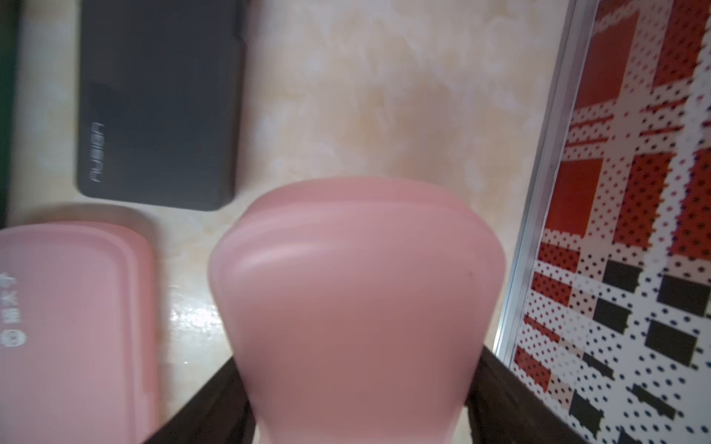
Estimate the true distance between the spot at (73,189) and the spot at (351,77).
Roughly 18.1 cm
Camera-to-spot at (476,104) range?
Roughly 18.3 cm
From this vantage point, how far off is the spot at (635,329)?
Roughly 18.6 cm
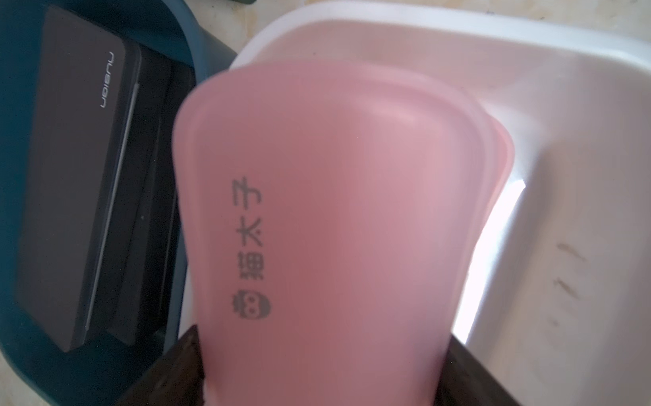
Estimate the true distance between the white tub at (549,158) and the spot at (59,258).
Roughly 26.8 cm
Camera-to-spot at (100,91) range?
Roughly 12.6 cm
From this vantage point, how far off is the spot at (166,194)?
Roughly 16.8 cm
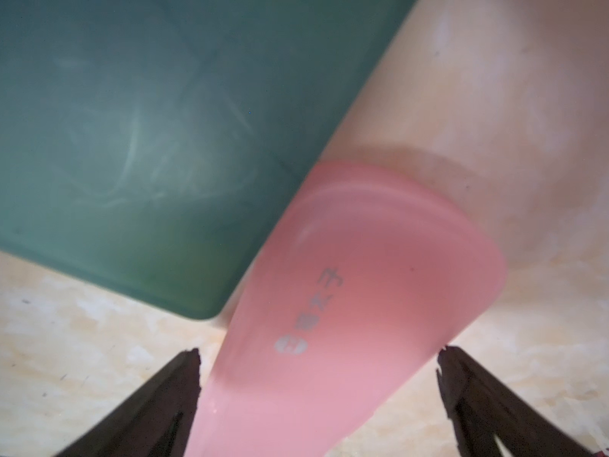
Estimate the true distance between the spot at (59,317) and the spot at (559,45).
Roughly 18.5 cm
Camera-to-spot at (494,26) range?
Roughly 5.8 cm
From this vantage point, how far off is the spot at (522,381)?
Roughly 14.4 cm
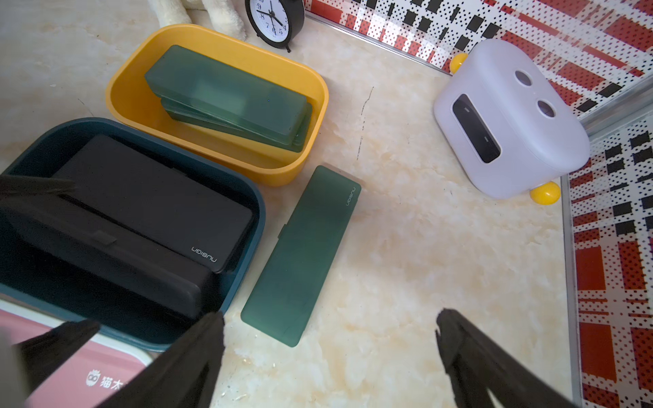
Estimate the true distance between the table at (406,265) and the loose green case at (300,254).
Roughly 14.5 cm
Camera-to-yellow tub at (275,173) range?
Roughly 26.5 cm
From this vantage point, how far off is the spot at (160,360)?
Roughly 6.7 cm
